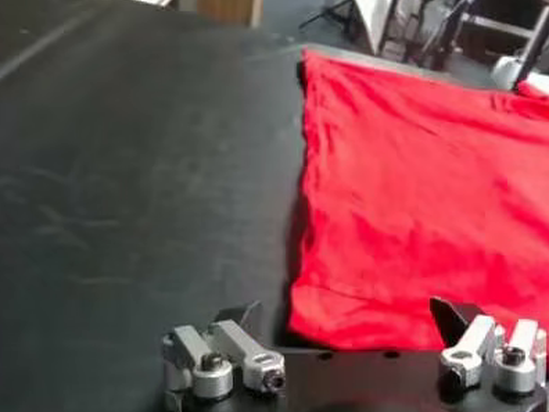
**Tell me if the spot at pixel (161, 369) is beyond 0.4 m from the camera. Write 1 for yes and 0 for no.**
0

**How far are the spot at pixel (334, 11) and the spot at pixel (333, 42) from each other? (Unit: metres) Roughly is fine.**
Somewhere around 0.60 m.

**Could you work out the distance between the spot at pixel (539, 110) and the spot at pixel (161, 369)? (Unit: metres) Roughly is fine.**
It's about 0.57 m.

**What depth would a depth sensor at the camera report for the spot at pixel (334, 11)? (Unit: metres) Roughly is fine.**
That's 3.49 m.

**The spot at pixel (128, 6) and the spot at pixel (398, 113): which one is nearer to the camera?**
That would be the spot at pixel (398, 113).

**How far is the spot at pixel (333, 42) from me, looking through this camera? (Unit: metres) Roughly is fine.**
I'd estimate 3.05 m.

